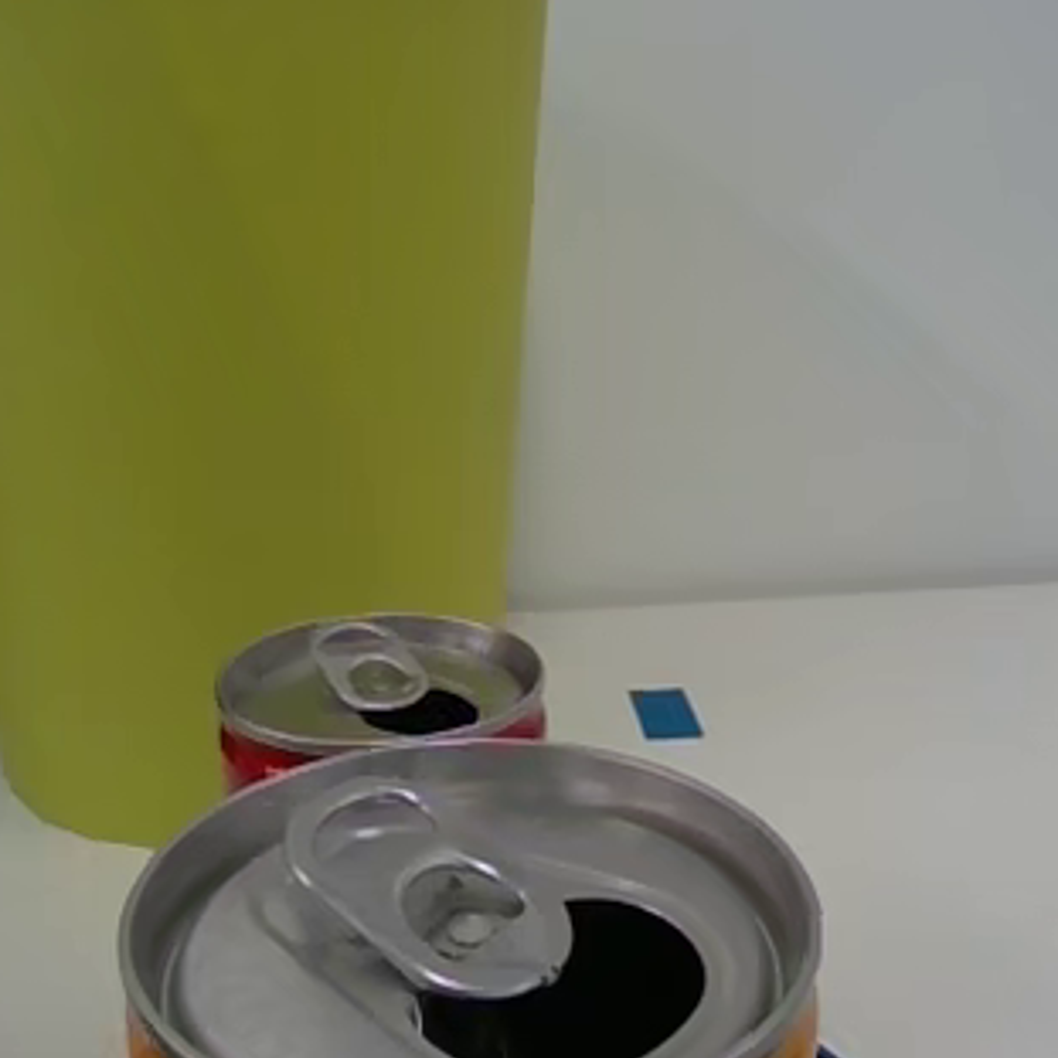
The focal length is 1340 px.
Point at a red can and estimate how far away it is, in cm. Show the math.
Position in the image: (290, 699)
Edge pixels: (222, 715), (540, 659)
Span in pixels = √((540 − 222)² + (715 − 659)²) = 323 px
Actual span ≈ 5.1 cm
Depth = focal length × actual span ÷ span in pixels = 1340 × 5.1 ÷ 323 = 21.2 cm
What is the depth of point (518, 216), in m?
0.355
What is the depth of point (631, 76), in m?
0.461
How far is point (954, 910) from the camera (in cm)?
33.2
